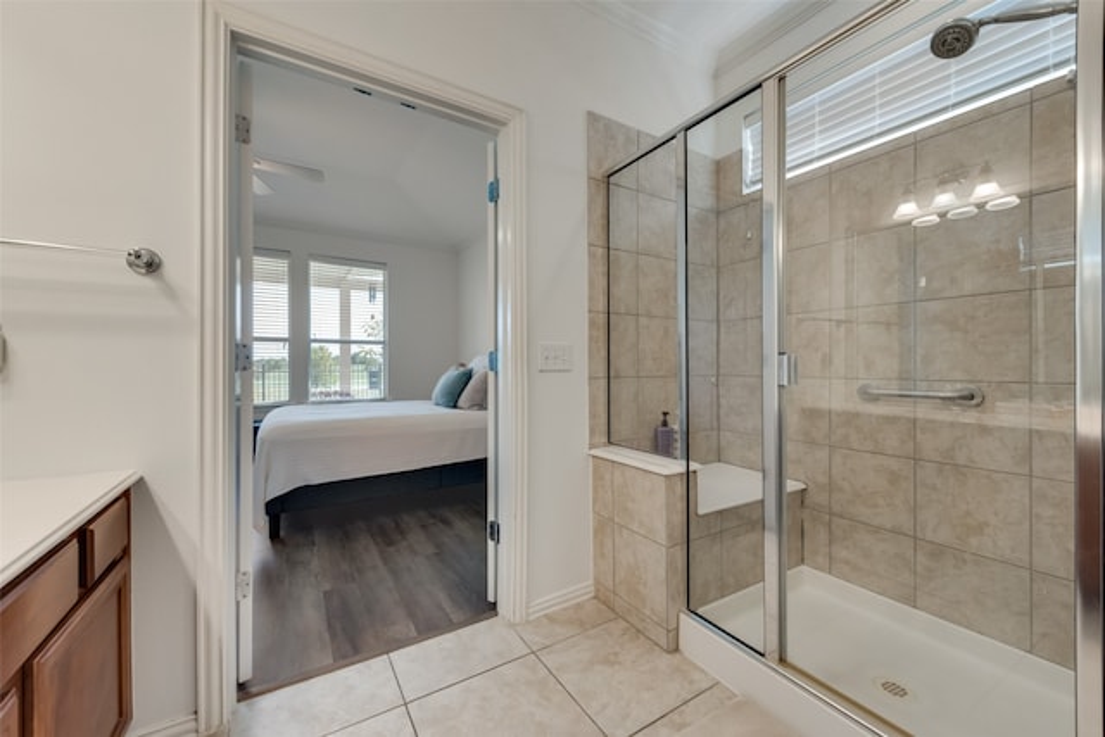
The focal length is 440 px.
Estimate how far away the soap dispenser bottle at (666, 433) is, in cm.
203.5
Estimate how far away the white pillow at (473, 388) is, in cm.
358.9
